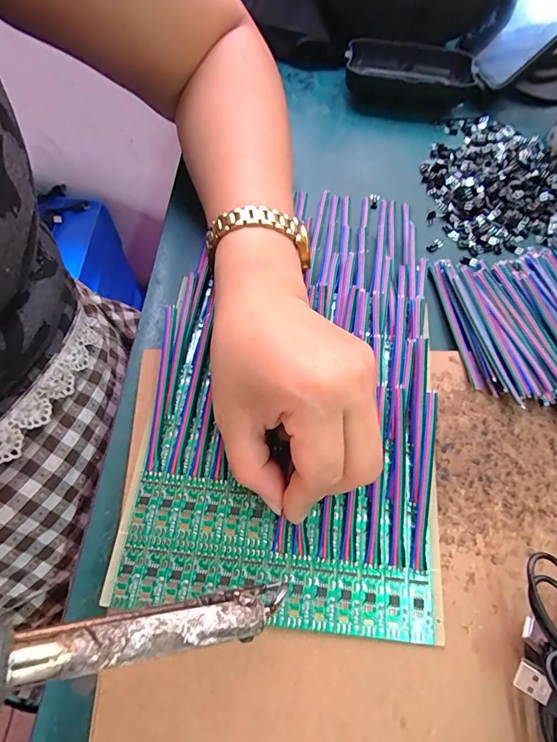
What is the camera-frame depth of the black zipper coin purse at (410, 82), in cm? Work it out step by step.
Edge pixels: (345, 69), (476, 87)
Actual size across the line of sight: about 11.8 cm
Size in pixels = sqrt((476 - 345)^2 + (87 - 69)^2) = 132 px
Focal length: about 400 px
Depth = focal length * actual size / size in pixels = 400 * 11.8 / 132 = 35.8 cm
